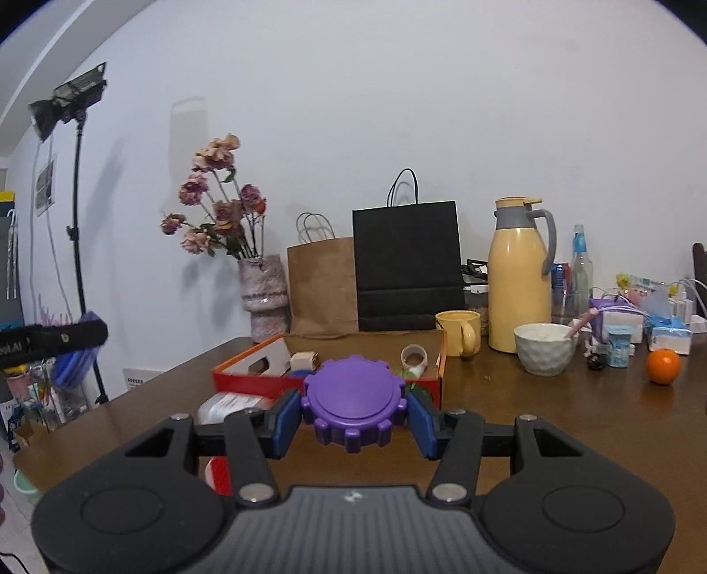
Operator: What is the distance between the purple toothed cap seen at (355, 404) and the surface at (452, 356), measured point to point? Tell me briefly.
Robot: About 21.1 in.
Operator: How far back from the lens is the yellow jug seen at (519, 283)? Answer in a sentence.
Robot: It's 22.5 in away.
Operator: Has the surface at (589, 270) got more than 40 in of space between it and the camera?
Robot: no
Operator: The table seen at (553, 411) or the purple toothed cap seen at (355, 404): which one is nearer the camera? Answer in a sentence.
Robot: The closer one is the purple toothed cap.
